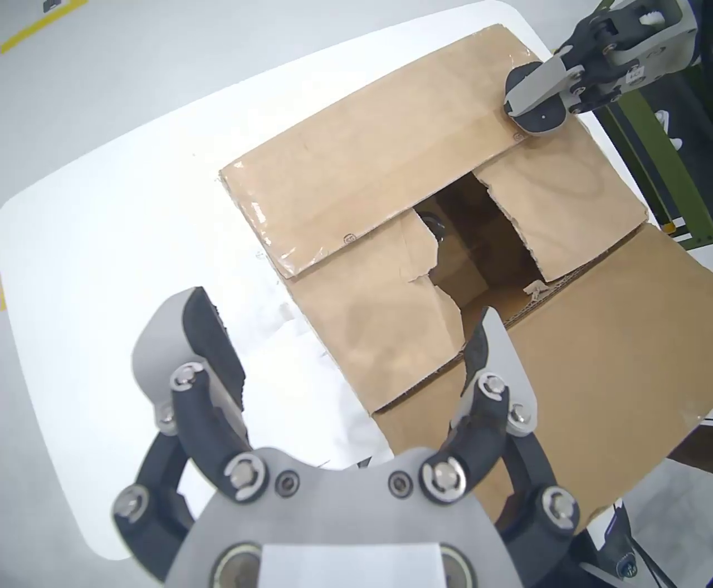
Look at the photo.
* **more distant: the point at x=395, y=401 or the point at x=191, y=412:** point at x=395, y=401
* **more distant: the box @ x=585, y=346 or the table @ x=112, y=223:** table
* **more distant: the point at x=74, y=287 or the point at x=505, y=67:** point at x=74, y=287
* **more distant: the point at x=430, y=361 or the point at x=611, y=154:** point at x=611, y=154
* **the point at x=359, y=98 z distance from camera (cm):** 22.8
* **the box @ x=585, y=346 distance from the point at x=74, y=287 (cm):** 61.7
